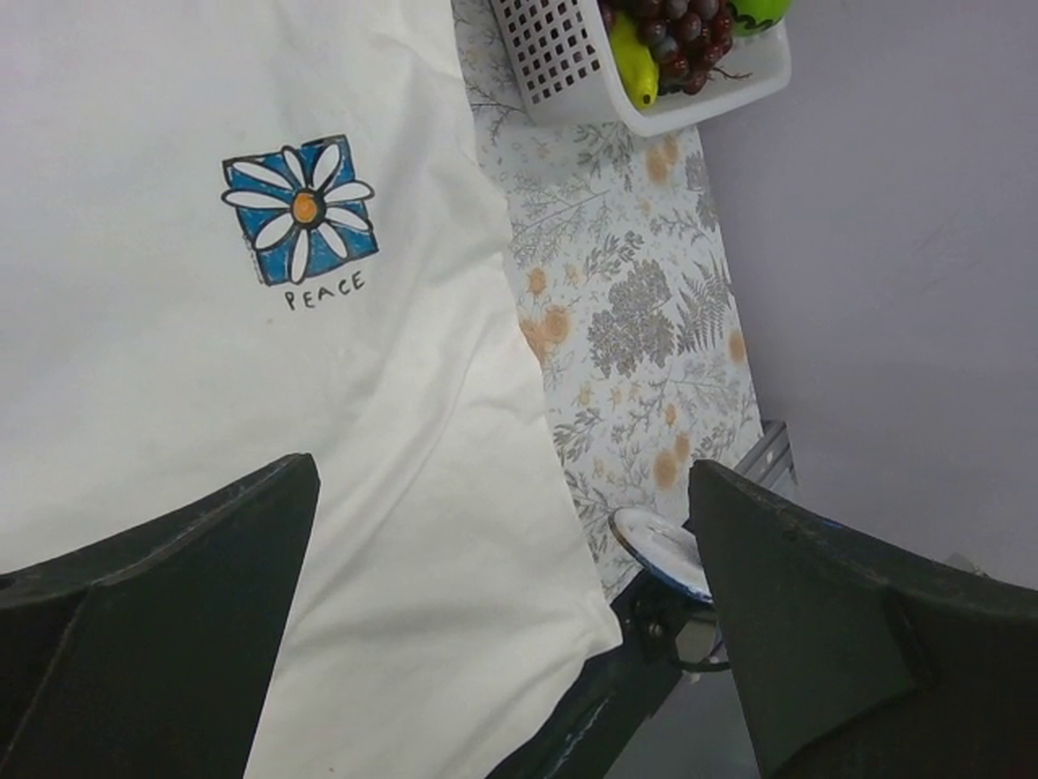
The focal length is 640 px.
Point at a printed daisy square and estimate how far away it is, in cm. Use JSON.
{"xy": [300, 198], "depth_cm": 35.4}
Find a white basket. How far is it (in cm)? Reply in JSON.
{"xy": [557, 41], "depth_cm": 43.2}
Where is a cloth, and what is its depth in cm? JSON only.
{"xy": [253, 223], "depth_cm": 33.5}
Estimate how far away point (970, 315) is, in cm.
64.5
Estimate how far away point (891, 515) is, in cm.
78.0
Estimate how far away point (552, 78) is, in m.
0.451
